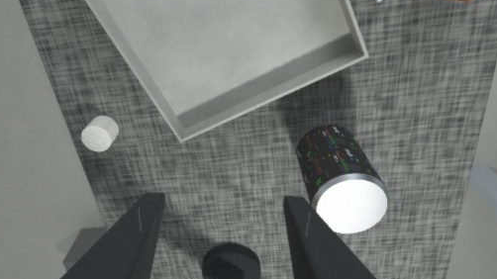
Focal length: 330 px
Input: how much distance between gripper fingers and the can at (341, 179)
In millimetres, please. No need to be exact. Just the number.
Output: 216
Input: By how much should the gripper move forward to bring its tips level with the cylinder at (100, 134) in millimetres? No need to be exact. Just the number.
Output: 243
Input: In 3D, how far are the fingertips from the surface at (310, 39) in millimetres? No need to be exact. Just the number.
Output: 276
